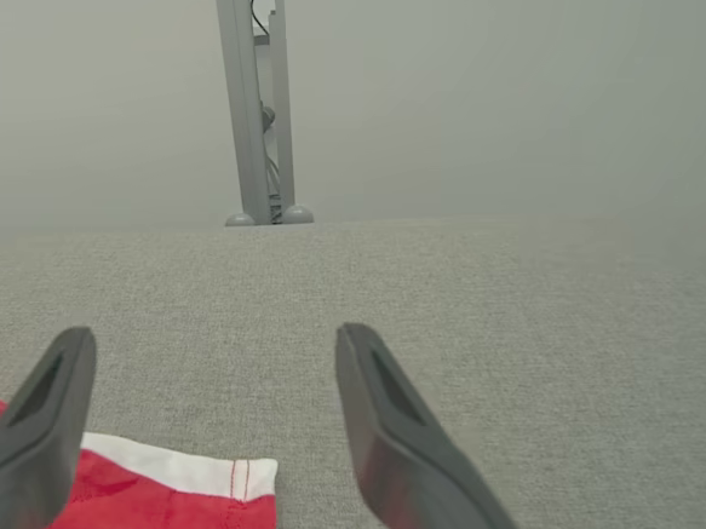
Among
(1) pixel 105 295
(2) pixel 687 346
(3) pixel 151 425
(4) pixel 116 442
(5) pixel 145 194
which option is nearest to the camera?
(4) pixel 116 442

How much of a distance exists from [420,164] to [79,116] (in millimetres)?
413

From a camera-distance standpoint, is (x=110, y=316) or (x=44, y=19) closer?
(x=110, y=316)

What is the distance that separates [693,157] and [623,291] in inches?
18.70

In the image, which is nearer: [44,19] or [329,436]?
[329,436]

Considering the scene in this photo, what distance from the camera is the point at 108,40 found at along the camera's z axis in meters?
0.640

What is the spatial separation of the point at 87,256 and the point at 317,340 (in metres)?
0.204

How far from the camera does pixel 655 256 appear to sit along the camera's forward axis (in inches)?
16.06

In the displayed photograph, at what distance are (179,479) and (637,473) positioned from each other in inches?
6.93

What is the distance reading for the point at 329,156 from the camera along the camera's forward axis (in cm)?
74.2

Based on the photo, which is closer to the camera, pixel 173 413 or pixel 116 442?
pixel 116 442

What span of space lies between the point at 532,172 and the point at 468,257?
15.59 inches

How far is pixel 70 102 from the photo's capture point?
0.670 meters

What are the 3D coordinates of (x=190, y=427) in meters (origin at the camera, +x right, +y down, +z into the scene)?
(-0.073, 0.074, 0.260)

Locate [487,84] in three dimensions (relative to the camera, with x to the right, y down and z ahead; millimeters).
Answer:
(139, -195, 709)

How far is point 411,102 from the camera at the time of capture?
0.713m

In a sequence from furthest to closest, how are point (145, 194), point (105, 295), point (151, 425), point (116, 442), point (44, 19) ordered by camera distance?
1. point (145, 194)
2. point (44, 19)
3. point (105, 295)
4. point (151, 425)
5. point (116, 442)

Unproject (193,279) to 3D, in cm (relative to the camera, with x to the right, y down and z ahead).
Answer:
(-10.3, 0.9, 37.8)

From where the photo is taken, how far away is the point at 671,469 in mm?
259

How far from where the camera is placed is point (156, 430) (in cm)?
25.8

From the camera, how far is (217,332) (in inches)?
12.69

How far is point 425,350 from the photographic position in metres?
0.315

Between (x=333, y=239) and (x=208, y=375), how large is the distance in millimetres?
171
